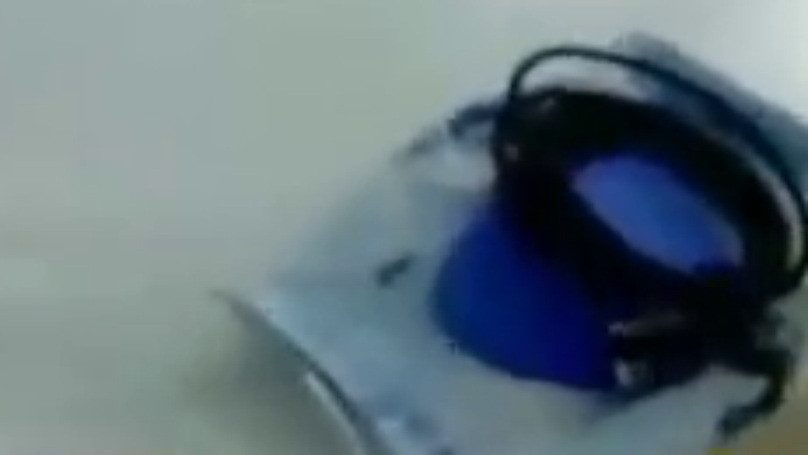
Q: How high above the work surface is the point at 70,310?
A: The point at 70,310 is 0.000 metres above the work surface.
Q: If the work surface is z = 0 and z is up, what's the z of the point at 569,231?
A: Measured up from the work surface, the point at 569,231 is at 0.025 metres.
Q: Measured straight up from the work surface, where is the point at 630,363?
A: Measured up from the work surface, the point at 630,363 is at 0.018 metres.
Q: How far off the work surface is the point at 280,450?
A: Relative to the work surface, the height of the point at 280,450 is 0.000 metres.
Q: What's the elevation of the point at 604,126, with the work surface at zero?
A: Measured up from the work surface, the point at 604,126 is at 0.019 metres.
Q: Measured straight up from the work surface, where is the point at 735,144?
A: Relative to the work surface, the height of the point at 735,144 is 0.026 metres.
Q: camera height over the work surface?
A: The lens's height over the work surface is 0.165 metres.
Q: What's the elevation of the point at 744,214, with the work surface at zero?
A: The point at 744,214 is 0.019 metres above the work surface.
